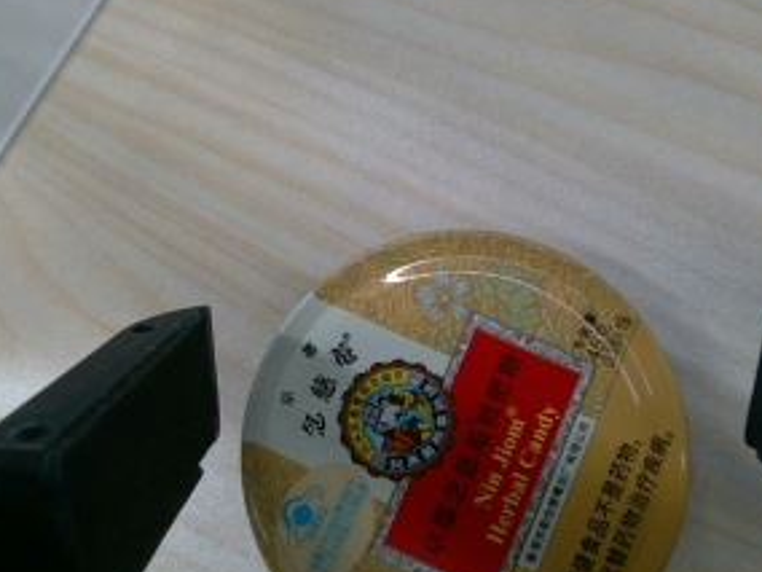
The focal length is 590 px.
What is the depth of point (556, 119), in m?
0.121
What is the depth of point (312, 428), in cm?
9.1
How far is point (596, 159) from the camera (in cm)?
11.9
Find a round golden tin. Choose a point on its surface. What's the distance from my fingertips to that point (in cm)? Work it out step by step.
Where the fingertips would meet: at (469, 321), depth ~ 11.2 cm
Round golden tin: at (465, 439), depth ~ 9.0 cm
Forward = object depth - fingertip depth = 9.0 - 11.2 = -2.2 cm
Right of the fingertips ~ -0.2 cm
Down from the fingertips ~ 1.7 cm
Distance = sqrt(forward**2 + right**2 + down**2) = sqrt((-2.2)**2 + (-0.2)**2 + 1.7**2) = 2.8 cm
